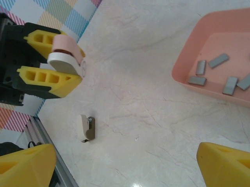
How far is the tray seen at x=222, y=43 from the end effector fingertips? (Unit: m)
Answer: 0.265 m
